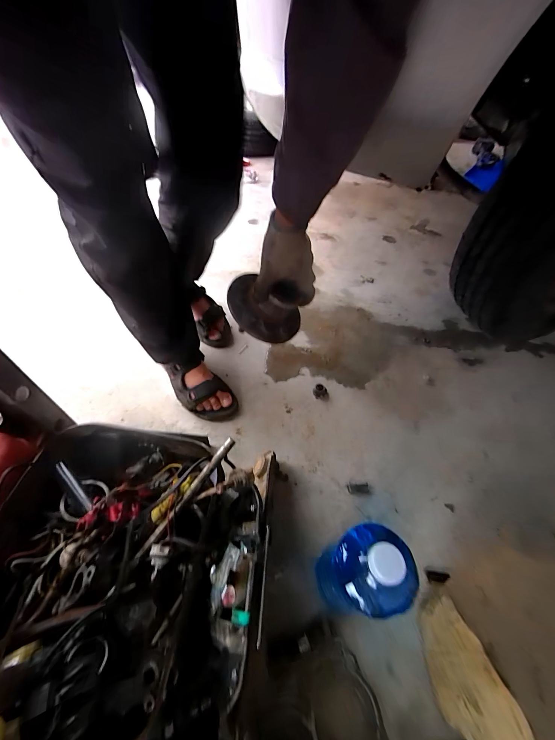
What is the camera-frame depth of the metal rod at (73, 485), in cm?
47.0
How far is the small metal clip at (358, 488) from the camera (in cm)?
63.2
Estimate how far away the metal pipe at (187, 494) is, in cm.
47.2
